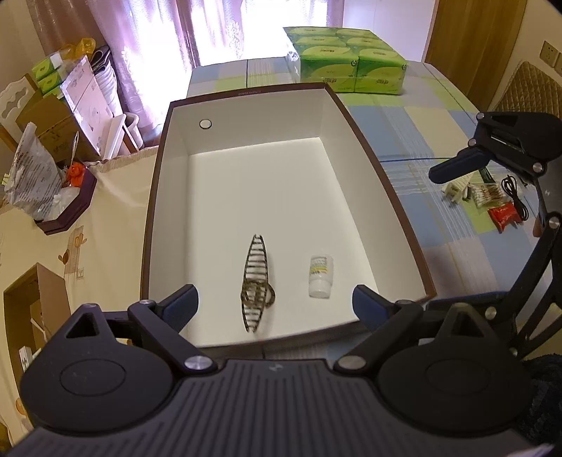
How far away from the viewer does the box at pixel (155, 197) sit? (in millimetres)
Around 255 millimetres.

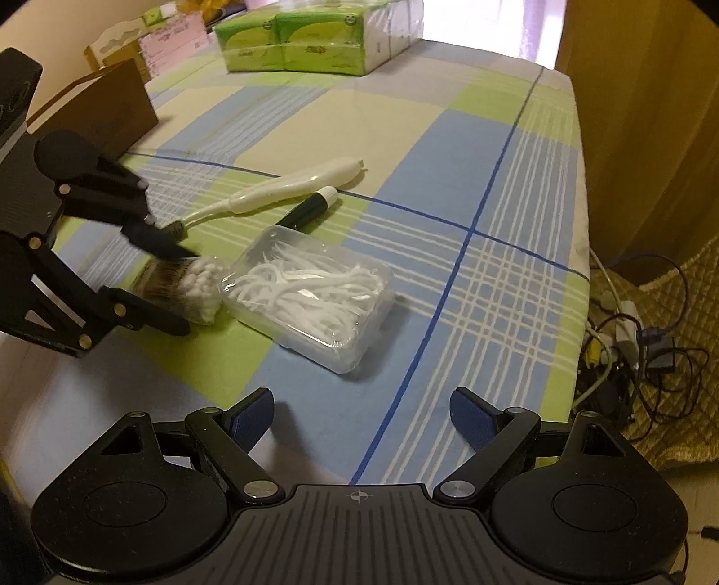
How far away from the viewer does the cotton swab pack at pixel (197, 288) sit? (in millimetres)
Around 179 millimetres.

